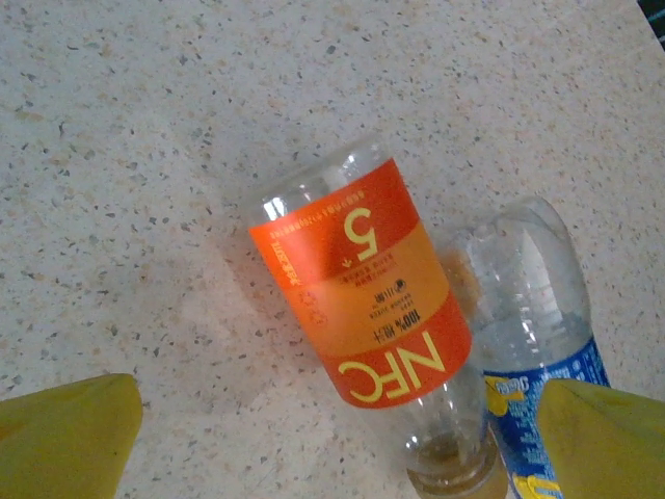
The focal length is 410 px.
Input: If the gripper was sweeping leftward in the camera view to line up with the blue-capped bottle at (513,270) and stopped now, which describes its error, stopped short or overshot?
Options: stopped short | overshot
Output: overshot
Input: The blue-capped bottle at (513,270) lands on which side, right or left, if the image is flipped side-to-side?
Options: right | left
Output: left
